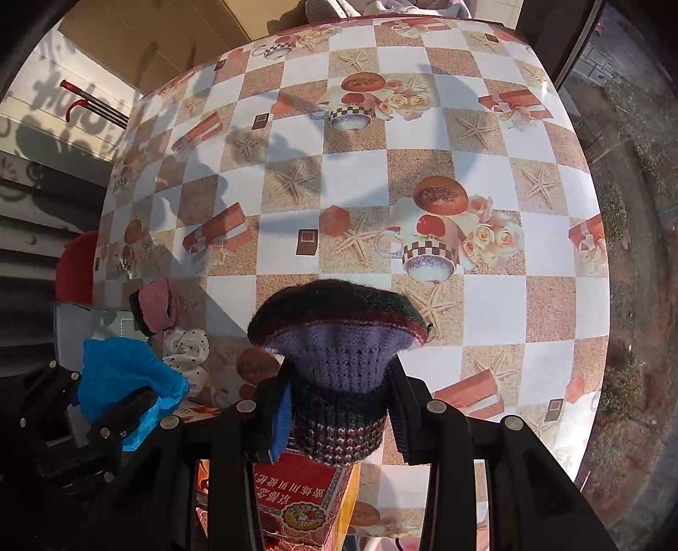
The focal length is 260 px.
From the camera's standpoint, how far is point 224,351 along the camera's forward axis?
0.257 m

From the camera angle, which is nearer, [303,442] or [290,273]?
[303,442]

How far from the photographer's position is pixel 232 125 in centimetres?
27.2

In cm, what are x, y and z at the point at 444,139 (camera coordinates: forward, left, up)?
(22.1, -10.5, 15.4)

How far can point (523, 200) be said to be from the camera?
0.203 m

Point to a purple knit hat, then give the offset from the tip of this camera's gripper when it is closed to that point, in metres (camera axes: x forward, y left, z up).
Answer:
(339, 339), offset (-0.045, 0.002, 0.020)

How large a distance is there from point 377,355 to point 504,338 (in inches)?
7.12

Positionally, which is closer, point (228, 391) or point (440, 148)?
point (440, 148)

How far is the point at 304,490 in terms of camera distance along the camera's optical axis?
12.8cm

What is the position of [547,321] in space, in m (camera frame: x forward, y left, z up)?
(0.194, -0.198, -0.031)

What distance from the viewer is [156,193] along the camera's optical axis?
295 mm

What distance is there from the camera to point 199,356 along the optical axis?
0.741 ft

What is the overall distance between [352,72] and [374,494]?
49.3 cm

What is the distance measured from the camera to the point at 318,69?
0.826 feet

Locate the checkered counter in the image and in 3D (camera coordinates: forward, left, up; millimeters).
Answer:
[356, 182], at (237, -14, 103)

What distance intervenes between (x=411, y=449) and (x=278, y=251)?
21.9 centimetres

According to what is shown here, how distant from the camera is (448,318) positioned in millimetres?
215

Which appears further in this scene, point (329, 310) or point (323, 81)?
point (323, 81)

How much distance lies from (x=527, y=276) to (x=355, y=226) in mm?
171
